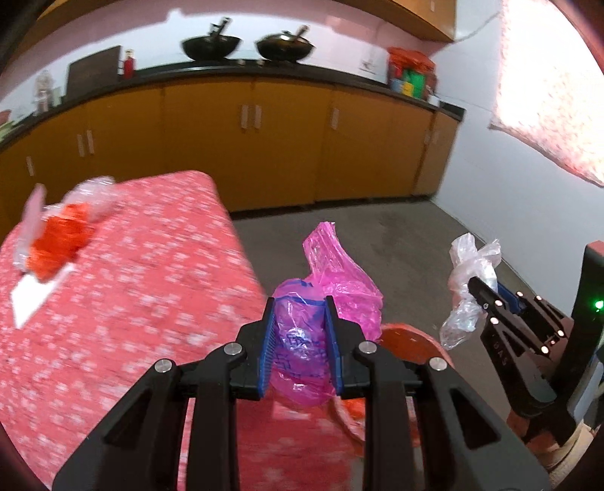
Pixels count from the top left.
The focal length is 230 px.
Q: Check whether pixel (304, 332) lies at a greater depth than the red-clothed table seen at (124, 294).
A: No
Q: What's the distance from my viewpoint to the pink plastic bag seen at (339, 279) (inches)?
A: Roughly 5.8 in
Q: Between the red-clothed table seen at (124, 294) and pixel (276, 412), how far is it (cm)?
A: Roughly 18.4 cm
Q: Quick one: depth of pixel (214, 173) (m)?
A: Roughly 0.972 m
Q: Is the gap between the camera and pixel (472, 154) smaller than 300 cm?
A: Yes
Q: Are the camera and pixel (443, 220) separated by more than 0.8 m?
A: Yes
